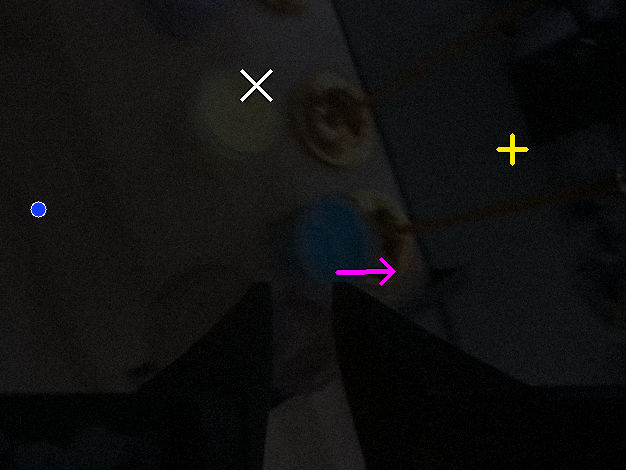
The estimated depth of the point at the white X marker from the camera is 225mm.
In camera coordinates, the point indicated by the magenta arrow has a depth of 303mm.
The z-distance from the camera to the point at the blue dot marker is 307mm.
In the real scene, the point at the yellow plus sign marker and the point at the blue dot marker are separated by 2488mm, point to point.
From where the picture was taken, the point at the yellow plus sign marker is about 2397mm away.
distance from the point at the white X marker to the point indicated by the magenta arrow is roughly 156mm
